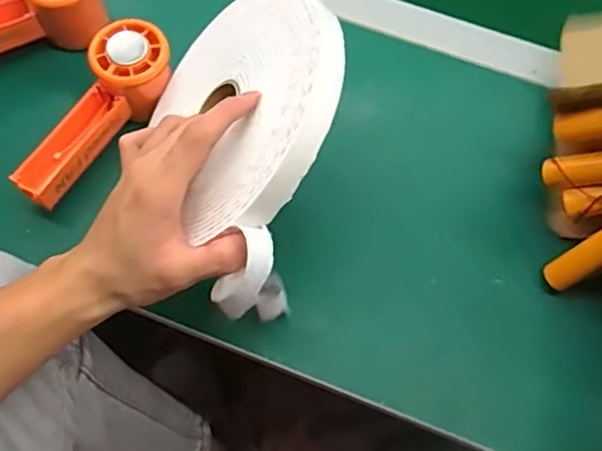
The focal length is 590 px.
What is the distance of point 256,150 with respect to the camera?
33.0 cm

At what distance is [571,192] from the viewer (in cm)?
41.0

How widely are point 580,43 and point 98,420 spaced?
49.1 cm

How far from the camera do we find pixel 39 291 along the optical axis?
0.339m

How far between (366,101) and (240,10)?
0.133 m

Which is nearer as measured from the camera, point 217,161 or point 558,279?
point 217,161

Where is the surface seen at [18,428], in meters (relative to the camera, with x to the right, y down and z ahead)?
(-0.180, 0.130, 0.379)

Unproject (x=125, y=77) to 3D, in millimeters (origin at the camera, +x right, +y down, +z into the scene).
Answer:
(-126, -106, 428)

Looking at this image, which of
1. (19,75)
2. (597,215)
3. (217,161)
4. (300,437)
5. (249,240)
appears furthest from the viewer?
(300,437)

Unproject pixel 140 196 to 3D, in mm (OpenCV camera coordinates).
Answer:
(-88, -16, 328)

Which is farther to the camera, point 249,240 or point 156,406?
point 156,406

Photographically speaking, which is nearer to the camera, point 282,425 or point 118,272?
point 118,272

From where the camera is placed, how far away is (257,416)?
0.827 m

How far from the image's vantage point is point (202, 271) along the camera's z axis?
32.4 centimetres

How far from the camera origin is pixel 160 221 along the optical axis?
0.327 m

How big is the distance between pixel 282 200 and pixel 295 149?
0.029 m

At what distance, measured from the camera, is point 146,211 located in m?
0.328

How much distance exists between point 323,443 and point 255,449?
9.2 centimetres

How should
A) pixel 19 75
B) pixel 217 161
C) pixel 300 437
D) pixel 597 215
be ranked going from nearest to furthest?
pixel 217 161 → pixel 597 215 → pixel 19 75 → pixel 300 437

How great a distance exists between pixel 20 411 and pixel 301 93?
0.273m

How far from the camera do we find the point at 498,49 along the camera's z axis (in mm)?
516

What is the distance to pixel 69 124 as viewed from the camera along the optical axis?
43.4 cm

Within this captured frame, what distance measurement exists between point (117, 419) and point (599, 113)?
42.8 cm
